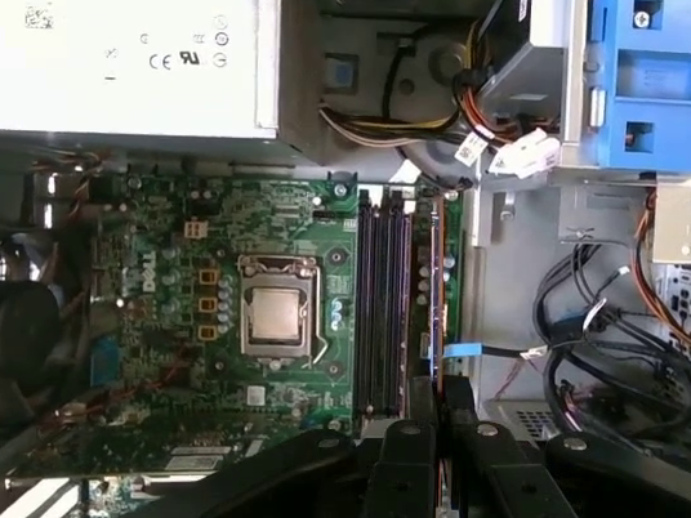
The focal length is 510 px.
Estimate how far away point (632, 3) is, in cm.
17.8
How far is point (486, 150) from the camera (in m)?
0.335
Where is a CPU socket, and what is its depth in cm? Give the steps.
Pixel: (281, 287)
Endpoints: (279, 257), (281, 358)
Size in pixels = sqrt((281 - 279)^2 + (358 - 257)^2) = 101 px
True size ≈ 6.6 cm
Distance = focal length * true size / size in pixels = 510 * 6.6 / 101 = 33.3 cm
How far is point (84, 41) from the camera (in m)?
0.183
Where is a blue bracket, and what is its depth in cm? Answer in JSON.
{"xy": [659, 14], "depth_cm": 18.0}
